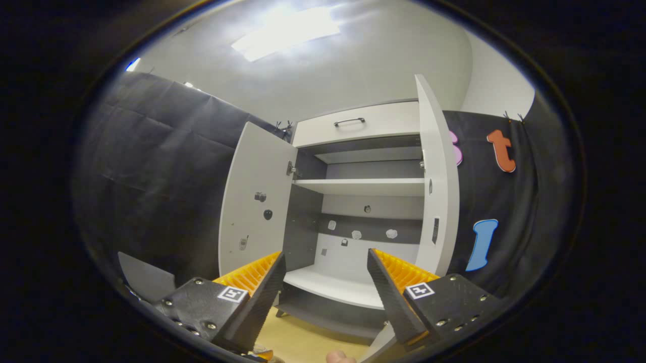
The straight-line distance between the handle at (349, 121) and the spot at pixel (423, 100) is 0.355 m.
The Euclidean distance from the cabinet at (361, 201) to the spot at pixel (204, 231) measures 0.931 m.
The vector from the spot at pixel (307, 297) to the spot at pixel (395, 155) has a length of 0.907 m.
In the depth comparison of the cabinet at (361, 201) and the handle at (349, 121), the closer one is the handle.
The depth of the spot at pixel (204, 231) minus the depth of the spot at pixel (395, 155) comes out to 0.153 m.
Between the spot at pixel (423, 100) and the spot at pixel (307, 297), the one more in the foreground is the spot at pixel (423, 100).
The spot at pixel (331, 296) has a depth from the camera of 0.455 m.
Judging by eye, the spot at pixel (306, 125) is 0.652 m from the camera.
